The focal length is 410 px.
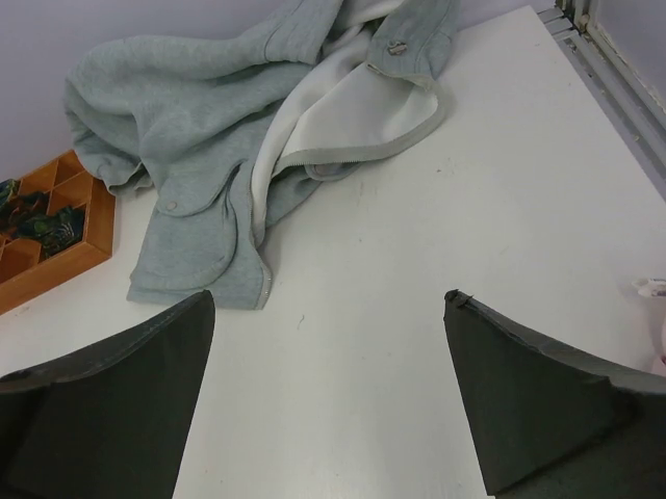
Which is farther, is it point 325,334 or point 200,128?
point 200,128

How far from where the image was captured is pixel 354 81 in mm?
479

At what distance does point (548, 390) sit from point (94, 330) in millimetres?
599

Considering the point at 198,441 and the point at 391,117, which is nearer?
the point at 198,441

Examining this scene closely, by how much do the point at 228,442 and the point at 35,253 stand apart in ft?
1.672

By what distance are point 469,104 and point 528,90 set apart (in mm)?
68

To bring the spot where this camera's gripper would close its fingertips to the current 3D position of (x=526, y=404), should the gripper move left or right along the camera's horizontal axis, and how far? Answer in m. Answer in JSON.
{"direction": "right", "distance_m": 0.043}

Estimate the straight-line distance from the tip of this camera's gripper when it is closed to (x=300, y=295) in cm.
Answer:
31.0

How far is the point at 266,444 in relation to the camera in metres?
0.385

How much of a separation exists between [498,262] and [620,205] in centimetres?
12.2

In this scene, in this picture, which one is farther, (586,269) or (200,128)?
(200,128)

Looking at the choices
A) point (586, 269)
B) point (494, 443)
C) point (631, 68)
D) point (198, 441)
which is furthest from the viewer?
point (631, 68)

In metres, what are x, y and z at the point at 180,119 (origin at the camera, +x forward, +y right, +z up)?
(0.544, -0.205, 0.178)

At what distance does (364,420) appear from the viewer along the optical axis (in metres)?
0.364

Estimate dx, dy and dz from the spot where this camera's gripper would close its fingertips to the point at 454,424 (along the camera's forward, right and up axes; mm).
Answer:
(186, 103, -128)

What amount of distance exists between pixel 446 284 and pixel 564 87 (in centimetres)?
28.1

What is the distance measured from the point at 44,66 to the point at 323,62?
440 millimetres

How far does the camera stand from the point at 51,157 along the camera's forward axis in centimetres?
74.2

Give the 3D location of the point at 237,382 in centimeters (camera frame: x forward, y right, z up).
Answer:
(43.0, -10.1, -13.9)

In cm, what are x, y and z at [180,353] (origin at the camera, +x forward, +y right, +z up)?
(11.6, -4.4, -3.0)

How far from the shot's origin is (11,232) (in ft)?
2.057

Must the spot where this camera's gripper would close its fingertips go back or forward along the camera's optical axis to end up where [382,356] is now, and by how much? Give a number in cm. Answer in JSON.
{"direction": "forward", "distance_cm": 23.8}

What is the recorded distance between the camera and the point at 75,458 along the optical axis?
0.070 meters

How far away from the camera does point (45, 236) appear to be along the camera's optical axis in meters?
0.586

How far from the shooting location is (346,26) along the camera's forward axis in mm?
494

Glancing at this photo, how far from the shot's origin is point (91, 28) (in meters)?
0.561

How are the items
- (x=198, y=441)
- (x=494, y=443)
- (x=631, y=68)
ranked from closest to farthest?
1. (x=494, y=443)
2. (x=198, y=441)
3. (x=631, y=68)
